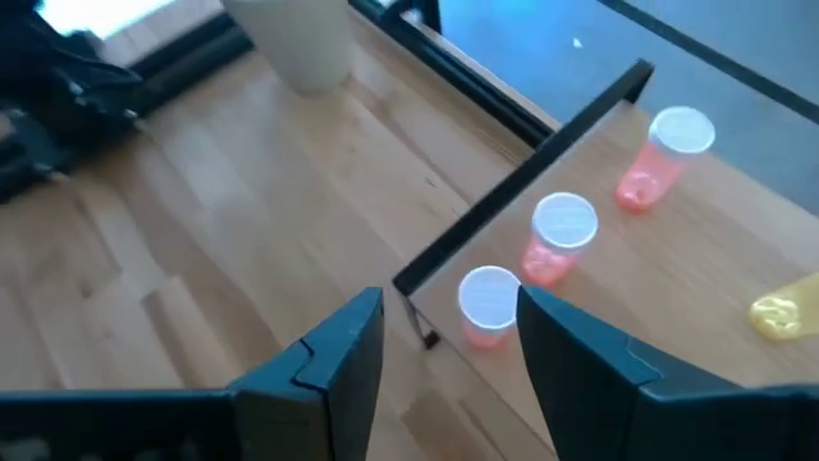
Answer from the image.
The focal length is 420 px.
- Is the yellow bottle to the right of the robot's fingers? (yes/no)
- Yes
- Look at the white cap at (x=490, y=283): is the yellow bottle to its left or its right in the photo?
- Right
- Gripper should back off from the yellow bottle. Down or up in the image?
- Up
